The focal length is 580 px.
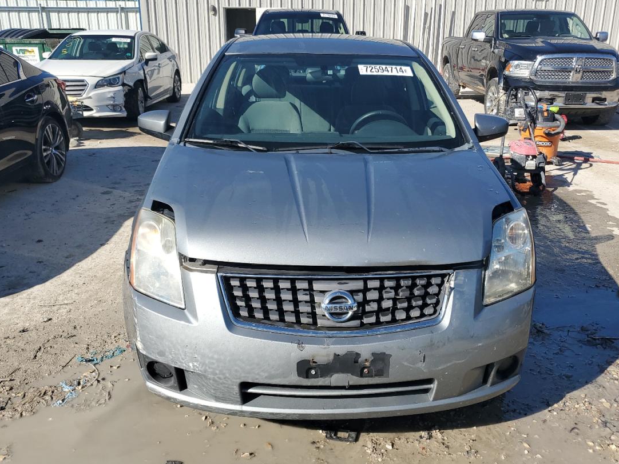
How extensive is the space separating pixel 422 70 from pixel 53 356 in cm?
282

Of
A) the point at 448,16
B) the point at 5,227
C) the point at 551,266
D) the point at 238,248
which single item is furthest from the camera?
the point at 448,16

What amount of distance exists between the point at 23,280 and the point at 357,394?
2.97 m

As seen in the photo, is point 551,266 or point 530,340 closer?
point 530,340

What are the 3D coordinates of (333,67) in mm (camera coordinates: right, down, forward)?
(155, -1044, 3665)

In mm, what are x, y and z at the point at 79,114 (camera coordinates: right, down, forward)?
(-3662, -1884, 9354)

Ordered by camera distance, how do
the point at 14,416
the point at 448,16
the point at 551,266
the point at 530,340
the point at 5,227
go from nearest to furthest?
the point at 14,416, the point at 530,340, the point at 551,266, the point at 5,227, the point at 448,16

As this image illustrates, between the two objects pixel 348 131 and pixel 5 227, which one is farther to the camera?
pixel 5 227

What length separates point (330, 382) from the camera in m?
2.19

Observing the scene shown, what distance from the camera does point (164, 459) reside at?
2.44 m

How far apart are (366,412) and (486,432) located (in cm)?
71

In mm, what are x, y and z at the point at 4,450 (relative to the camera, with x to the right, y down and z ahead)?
(-1302, 935, 2496)

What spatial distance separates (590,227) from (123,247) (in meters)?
4.18

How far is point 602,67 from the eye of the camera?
9.28 metres

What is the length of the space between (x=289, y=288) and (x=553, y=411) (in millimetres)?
1501

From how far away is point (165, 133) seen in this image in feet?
11.8

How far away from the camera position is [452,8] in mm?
16869

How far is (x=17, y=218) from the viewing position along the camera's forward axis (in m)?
5.46

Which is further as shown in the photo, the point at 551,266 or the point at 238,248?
the point at 551,266

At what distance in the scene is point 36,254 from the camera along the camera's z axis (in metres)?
4.65

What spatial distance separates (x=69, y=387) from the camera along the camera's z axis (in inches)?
115

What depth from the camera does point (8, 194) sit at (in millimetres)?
6134

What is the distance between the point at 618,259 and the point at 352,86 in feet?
8.74
